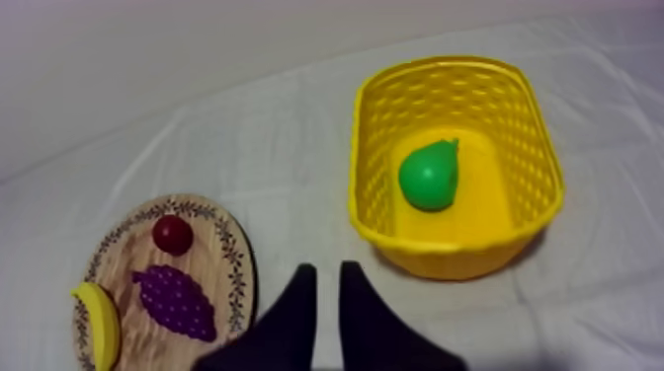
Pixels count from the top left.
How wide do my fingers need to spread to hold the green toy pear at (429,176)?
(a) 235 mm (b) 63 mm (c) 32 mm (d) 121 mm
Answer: (b) 63 mm
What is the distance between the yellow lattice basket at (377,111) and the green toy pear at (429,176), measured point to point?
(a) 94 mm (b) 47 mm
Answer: (a) 94 mm
